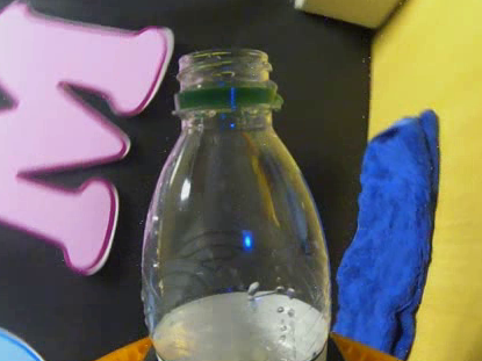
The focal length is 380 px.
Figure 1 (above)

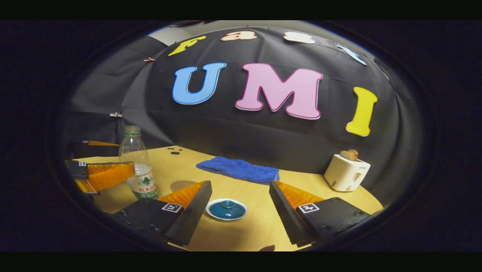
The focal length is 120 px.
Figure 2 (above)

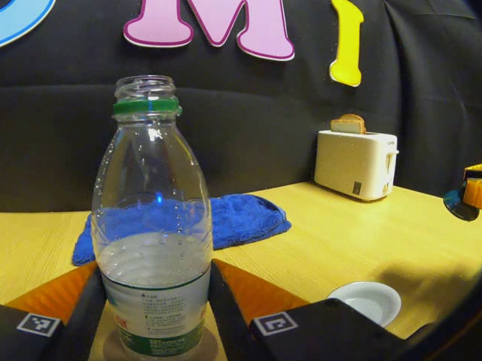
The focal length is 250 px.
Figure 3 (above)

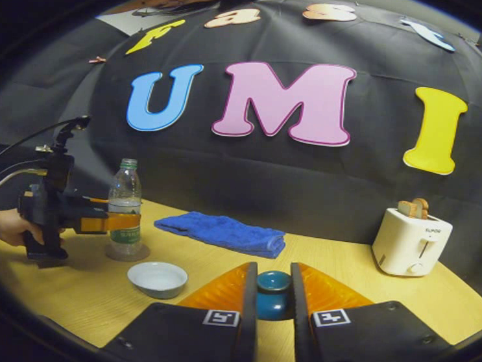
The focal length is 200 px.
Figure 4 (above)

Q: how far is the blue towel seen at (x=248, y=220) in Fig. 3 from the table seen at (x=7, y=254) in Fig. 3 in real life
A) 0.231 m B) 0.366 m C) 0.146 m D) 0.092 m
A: B
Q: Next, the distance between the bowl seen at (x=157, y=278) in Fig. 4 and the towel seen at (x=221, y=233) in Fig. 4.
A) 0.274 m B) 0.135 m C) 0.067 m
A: A
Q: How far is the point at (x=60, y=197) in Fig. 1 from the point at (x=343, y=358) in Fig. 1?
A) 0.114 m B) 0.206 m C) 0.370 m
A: C
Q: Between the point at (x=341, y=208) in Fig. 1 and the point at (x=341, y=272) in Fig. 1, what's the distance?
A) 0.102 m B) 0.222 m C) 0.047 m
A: A
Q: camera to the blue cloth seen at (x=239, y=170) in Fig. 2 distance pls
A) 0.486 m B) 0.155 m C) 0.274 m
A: A
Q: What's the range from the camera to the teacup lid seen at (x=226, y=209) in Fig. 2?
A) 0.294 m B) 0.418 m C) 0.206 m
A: C
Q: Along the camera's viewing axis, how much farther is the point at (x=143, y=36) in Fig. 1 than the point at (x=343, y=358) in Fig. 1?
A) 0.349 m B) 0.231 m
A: A
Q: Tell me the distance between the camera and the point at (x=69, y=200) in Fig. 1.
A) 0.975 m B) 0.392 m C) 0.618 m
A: B
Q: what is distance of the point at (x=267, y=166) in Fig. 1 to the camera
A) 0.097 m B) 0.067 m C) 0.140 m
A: A
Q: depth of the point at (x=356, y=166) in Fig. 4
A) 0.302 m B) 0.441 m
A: B
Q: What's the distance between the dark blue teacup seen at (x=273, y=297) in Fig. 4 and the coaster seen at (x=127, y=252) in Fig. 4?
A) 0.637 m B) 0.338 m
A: B
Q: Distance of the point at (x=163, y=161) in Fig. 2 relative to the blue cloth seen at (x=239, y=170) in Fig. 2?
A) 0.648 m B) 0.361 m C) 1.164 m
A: B
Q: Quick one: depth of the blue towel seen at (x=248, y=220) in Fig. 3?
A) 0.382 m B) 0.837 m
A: A
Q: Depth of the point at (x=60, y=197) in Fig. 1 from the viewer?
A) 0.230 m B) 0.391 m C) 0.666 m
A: B
